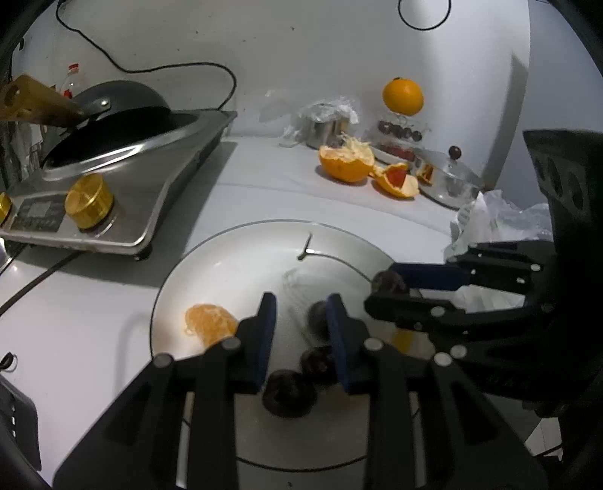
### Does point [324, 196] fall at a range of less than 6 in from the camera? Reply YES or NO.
NO

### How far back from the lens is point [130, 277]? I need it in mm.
around 168 mm

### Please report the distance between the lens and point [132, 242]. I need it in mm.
around 118 mm

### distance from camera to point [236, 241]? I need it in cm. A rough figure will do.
around 18 cm

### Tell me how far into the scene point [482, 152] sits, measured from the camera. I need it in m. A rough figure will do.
around 0.65 m

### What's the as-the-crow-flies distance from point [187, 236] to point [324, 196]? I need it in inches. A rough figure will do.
around 8 in

